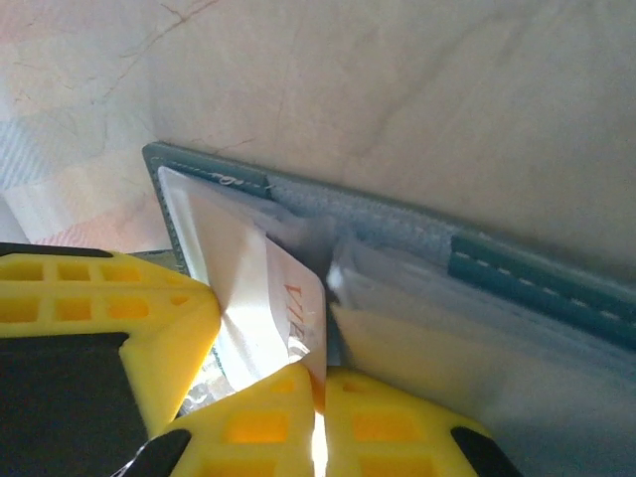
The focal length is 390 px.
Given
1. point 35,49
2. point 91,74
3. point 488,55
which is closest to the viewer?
point 488,55

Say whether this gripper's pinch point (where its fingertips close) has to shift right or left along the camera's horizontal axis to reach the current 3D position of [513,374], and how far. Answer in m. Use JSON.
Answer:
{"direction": "right", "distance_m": 0.029}

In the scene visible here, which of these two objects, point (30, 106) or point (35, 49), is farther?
point (30, 106)

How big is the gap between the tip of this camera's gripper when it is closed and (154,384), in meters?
0.042

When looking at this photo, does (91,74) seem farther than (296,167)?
Yes

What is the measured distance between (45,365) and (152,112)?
0.230 ft

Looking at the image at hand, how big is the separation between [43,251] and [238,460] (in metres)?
0.093

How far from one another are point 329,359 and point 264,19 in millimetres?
70

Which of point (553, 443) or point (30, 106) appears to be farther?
point (30, 106)

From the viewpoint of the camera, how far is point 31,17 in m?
0.140

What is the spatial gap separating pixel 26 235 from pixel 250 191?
1.774 feet

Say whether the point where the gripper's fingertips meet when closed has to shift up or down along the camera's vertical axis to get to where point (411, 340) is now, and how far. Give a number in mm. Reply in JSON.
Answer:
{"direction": "up", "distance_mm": 17}

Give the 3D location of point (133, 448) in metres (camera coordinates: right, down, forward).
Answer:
(-0.047, 0.054, 0.101)

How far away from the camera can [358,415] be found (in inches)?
2.72

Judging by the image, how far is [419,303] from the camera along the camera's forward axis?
0.212 feet

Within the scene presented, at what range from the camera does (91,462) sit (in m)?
0.095

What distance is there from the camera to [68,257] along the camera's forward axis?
4.52 inches

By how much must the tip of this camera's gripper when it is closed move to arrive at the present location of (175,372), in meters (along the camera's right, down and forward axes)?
(-0.038, 0.000, 0.011)

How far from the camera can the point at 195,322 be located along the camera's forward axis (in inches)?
4.37

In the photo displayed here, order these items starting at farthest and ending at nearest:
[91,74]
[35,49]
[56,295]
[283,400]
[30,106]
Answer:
[30,106] → [35,49] → [91,74] → [56,295] → [283,400]

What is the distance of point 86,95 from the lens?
0.455ft

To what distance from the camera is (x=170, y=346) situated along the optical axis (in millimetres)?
101

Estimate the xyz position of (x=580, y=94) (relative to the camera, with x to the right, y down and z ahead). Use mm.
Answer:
(29, -16, 42)

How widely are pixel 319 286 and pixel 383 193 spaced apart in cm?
2.2

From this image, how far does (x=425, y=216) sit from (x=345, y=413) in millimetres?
37

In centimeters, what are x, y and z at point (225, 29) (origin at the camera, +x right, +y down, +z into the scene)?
(-1.7, -4.0, 7.5)

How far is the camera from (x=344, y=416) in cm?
6.7
